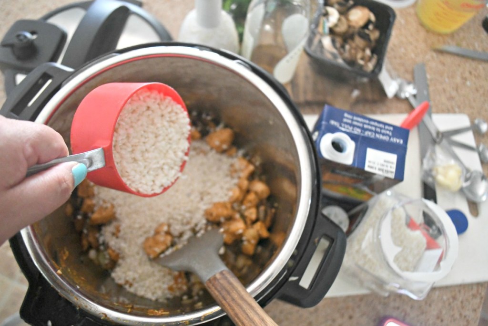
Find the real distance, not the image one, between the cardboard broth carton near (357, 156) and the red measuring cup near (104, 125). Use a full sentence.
Measured in 3D, the distance from the cardboard broth carton near (357, 156) to the red measuring cup near (104, 125) is 22.4 cm.
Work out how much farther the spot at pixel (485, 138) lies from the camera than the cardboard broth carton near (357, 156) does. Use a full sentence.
The extra depth of the spot at pixel (485, 138) over the cardboard broth carton near (357, 156) is 11.7 cm.
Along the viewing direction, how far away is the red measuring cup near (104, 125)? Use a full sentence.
In this image, the depth of the red measuring cup near (104, 125) is roughly 31.4 cm.
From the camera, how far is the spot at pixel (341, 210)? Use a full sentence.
The spot at pixel (341, 210) appears at a camera distance of 43.7 cm.
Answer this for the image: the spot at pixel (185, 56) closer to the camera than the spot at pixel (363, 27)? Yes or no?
yes
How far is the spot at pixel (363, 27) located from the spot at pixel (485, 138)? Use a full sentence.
The actual distance between the spot at pixel (363, 27) and the spot at pixel (485, 138) is close to 20.1 cm.
